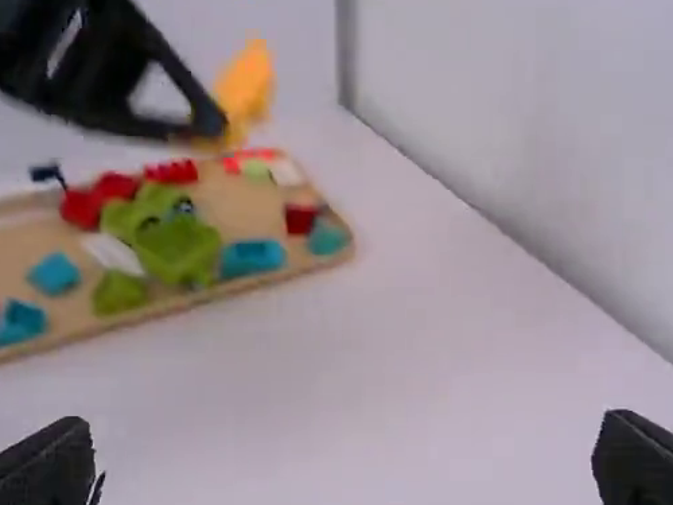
Query: Range to the spot at pixel 530,314? (in cm) Round it. Leave out the unit.
Result: 48
Query: Determine whether the spot at pixel 508,74 is positioned at a distance of less than 100 cm from the camera.
Result: Yep.
Query: What's the z-distance of the spot at pixel 570,31 from the camera? (in cm) Round it. Leave out the unit.
Result: 46
Query: What distance separates the spot at pixel 218,107 from the camera? (in cm) Round it. Leave out the unit.
Result: 25
